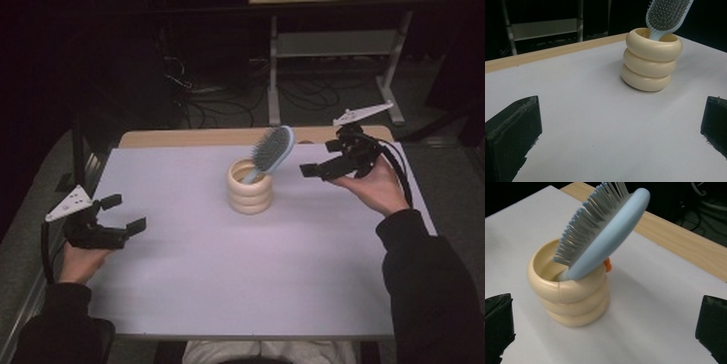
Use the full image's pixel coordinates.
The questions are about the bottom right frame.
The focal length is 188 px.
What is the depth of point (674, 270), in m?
0.315
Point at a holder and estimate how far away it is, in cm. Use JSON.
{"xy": [569, 295], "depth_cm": 21.2}
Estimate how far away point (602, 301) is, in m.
0.257
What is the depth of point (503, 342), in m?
0.078
